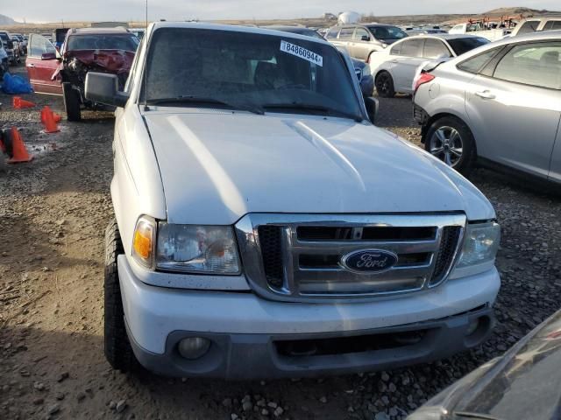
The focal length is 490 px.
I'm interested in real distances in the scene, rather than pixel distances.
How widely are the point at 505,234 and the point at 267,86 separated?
2700mm

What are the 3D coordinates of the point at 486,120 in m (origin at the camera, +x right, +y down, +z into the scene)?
(2.34, -1.02, 5.58)

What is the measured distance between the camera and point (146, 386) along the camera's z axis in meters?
2.42

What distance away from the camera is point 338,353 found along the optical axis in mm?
2129

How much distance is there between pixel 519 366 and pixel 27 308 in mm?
2937

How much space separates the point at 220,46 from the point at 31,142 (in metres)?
5.78

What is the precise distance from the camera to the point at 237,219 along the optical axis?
6.25 feet

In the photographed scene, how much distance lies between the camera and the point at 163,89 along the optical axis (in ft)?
10.4

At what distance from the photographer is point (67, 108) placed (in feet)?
31.2

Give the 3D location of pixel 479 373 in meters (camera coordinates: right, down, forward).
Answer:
(0.58, 0.48, 1.43)

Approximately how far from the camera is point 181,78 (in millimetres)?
3205

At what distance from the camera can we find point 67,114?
9.61 m

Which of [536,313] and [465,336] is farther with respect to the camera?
[536,313]

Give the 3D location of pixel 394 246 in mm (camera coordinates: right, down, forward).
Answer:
(470, 151, 2029)

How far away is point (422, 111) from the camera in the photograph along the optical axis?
21.5 ft

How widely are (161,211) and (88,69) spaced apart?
8.81m

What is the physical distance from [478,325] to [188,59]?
2.38 m

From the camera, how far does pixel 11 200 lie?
5.18 m

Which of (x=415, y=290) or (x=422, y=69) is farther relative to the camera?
(x=422, y=69)

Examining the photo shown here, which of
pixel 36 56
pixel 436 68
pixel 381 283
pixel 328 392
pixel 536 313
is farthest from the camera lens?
pixel 36 56

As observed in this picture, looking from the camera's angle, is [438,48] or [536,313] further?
[438,48]

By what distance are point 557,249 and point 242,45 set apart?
318cm

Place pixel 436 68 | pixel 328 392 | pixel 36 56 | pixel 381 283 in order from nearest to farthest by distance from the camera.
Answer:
pixel 381 283
pixel 328 392
pixel 436 68
pixel 36 56
